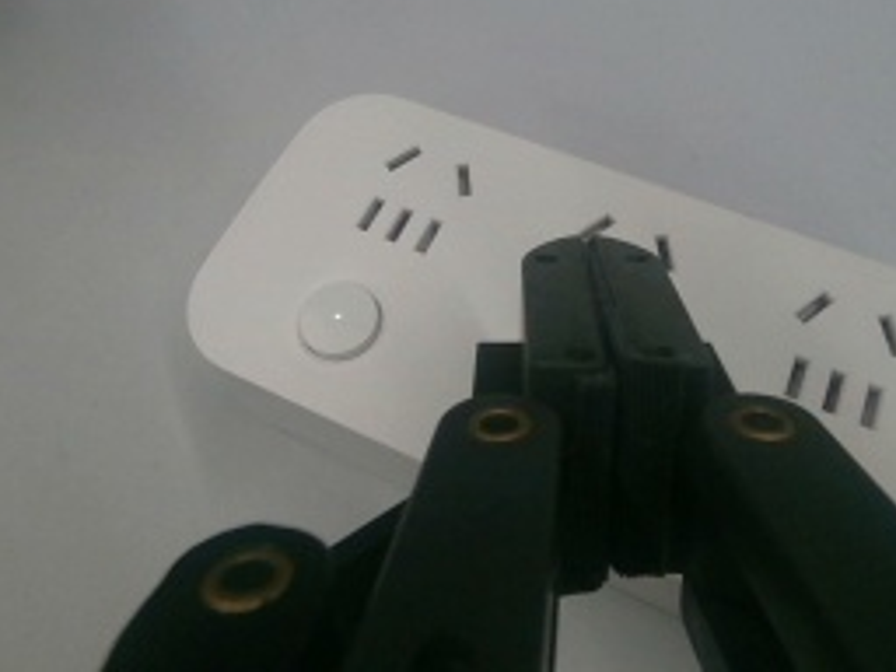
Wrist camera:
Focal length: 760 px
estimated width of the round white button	1.5cm
